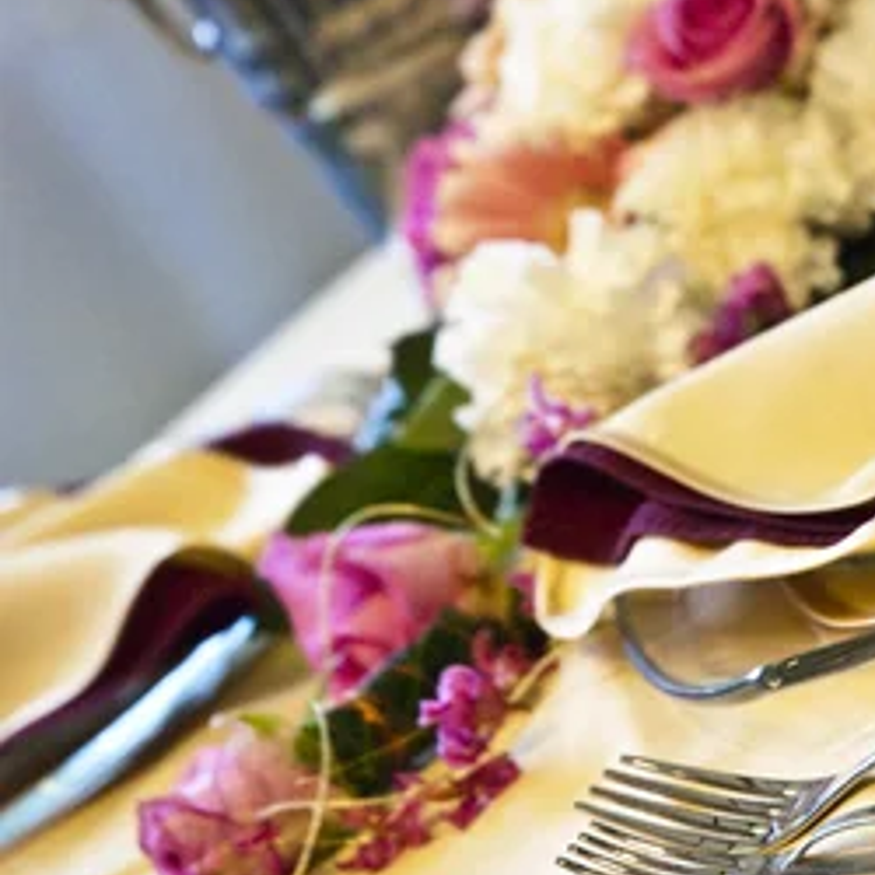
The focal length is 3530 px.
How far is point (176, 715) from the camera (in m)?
1.01
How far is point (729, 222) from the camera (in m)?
0.97
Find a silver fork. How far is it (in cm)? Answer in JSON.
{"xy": [810, 796], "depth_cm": 73.5}
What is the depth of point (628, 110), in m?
1.03
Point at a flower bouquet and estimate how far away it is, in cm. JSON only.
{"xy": [687, 236], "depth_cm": 96.9}
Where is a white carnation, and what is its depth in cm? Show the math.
Location: (561, 330)
Edges: (460, 383), (680, 267)
Apparent size = √((680 − 460)² + (383 − 267)²) = 249 px
Physical size ≈ 6.7 cm
Depth = focal length × physical size ÷ apparent size = 3530 × 6.7 ÷ 249 = 95.0 cm
